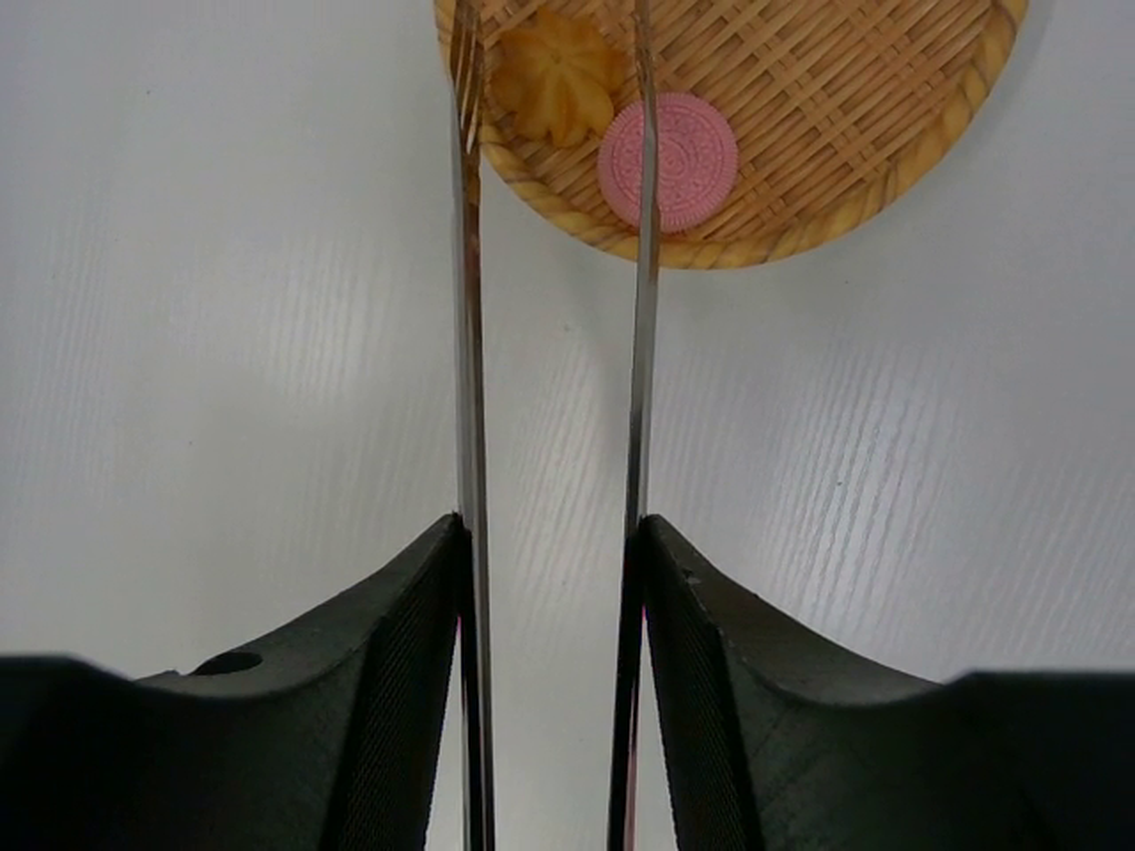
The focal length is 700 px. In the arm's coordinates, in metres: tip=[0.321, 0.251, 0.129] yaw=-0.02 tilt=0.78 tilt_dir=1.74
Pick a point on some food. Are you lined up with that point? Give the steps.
Food: at (557, 75)
Where the gripper would land if lowered straight down: (607, 453)
Gap right in the image: about -0.013 m
Gap up in the image: about 0.123 m
Image right, in the arm's axes = (cos(yaw), sin(yaw)) = (cos(-0.02), sin(-0.02)) = (1.000, -0.020)
Image up, in the arm's axes = (-sin(yaw), cos(yaw)) = (0.020, 1.000)
Move = gap right * image right + gap up * image up = -0.013 * (1.000, -0.020) + 0.123 * (0.020, 1.000) = (-0.011, 0.123) m
Target = tip + move = (0.321, 0.251) + (-0.011, 0.123) = (0.310, 0.374) m
Length of the move = sqrt((-0.011)^2 + 0.123^2) = 0.123 m
Lined up (within 0.02 m)? 0.123 >= 0.02, so no
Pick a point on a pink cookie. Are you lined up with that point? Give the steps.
Pink cookie: at (696, 137)
Where the gripper would land if lowered straight down: (607, 453)
Gap right in the image: about 0.029 m
Gap up in the image: about 0.105 m
Image right, in the arm's axes = (cos(yaw), sin(yaw)) = (cos(-0.02), sin(-0.02)) = (1.000, -0.020)
Image up, in the arm's axes = (-sin(yaw), cos(yaw)) = (0.020, 1.000)
Move = gap right * image right + gap up * image up = 0.029 * (1.000, -0.020) + 0.105 * (0.020, 1.000) = (0.031, 0.104) m
Target = tip + move = (0.321, 0.251) + (0.031, 0.104) = (0.352, 0.355) m
Length of the move = sqrt(0.031^2 + 0.104^2) = 0.109 m
Lined up (within 0.02 m)? 0.109 >= 0.02, so no
